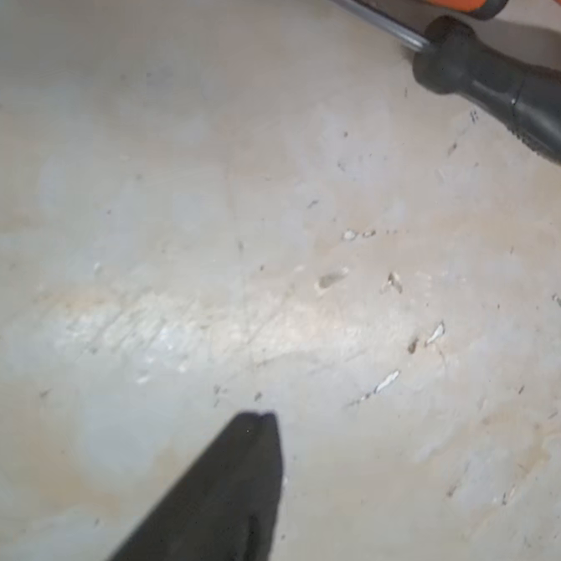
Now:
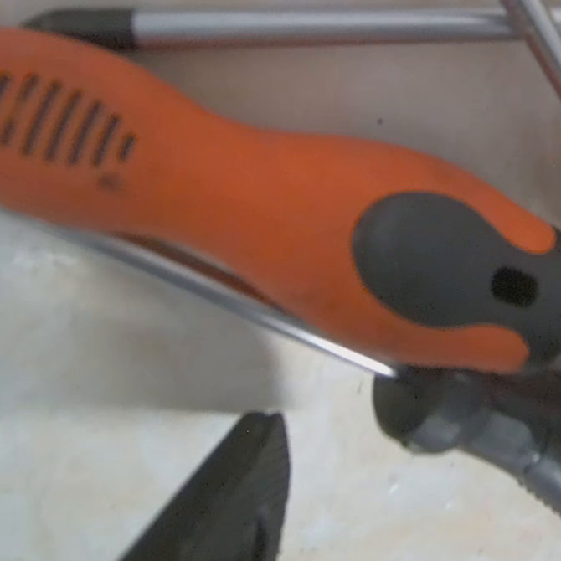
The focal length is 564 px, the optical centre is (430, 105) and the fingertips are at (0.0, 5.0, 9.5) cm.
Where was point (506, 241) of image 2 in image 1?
out of view
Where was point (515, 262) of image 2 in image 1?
out of view
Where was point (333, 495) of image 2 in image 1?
[402, 182]
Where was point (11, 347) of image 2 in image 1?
[209, 49]
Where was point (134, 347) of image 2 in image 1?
[273, 55]
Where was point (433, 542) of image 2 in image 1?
[475, 239]
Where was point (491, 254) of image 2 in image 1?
out of view
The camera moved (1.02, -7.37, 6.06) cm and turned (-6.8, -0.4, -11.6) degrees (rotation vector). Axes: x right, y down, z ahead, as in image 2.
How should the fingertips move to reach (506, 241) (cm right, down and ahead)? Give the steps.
Same point in image 1: out of view, so can't triangulate
Depth by eye ≈ 7.7 cm
Right of the camera ≈ 1.0 cm
Down from the camera ≈ 1.7 cm
Offset = (right, down, depth) - fingertips = (1.0, 1.7, 7.7) - (0.0, 5.0, 9.5) = (1.0, -3.3, -1.8) cm
Between the fingers? no
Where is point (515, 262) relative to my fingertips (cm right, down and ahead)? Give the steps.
Same point in image 1: out of view, so can't triangulate
Depth by eye ≈ 7.8 cm
Right of the camera ≈ 1.2 cm
Down from the camera ≈ 2.0 cm
Offset = (right, down, depth) - fingertips = (1.2, 2.0, 7.8) - (0.0, 5.0, 9.5) = (1.2, -3.0, -1.7) cm
Between the fingers? no
